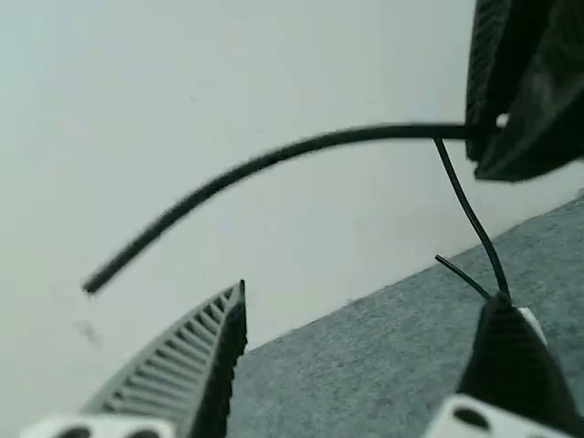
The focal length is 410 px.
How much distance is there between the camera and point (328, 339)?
0.44 metres

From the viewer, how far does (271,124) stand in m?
0.46

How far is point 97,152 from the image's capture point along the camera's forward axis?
43.9 centimetres

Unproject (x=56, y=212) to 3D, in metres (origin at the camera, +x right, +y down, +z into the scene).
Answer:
(-0.251, -0.008, 0.443)

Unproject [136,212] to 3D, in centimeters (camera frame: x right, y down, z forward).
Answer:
(-16.9, -0.8, 45.4)

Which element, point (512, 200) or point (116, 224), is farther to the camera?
point (512, 200)

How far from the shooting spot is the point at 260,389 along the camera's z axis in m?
0.41

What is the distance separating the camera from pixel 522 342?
0.09 m

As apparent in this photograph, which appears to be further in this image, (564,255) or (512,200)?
(512,200)

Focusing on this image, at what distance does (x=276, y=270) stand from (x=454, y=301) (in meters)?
0.20

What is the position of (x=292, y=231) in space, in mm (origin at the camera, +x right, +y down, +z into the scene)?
(3, 14, 480)

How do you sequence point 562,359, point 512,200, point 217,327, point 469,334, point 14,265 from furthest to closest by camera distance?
point 512,200 → point 14,265 → point 469,334 → point 562,359 → point 217,327

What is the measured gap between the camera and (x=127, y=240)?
18.02 inches

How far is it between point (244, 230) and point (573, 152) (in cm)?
39.3

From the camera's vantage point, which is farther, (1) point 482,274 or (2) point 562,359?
(1) point 482,274

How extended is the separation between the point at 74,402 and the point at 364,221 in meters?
0.40

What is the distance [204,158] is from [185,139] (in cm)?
2.8

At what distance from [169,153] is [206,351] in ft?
1.26

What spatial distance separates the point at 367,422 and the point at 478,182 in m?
0.32

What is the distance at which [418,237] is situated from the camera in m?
0.50

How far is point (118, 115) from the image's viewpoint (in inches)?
17.11

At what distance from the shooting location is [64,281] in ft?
1.50

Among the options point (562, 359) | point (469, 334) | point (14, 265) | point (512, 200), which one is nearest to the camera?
point (562, 359)
